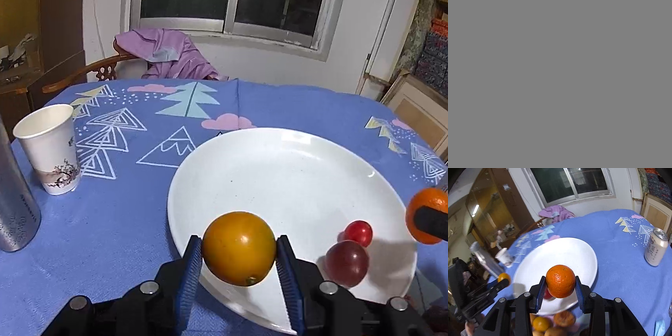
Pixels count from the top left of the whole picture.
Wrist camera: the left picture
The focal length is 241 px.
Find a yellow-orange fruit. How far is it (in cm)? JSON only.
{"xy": [239, 246], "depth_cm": 10.3}
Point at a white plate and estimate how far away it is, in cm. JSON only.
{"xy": [280, 160], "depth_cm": 30.3}
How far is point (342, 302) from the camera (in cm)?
6.6
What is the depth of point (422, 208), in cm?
14.3
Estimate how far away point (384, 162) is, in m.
0.369
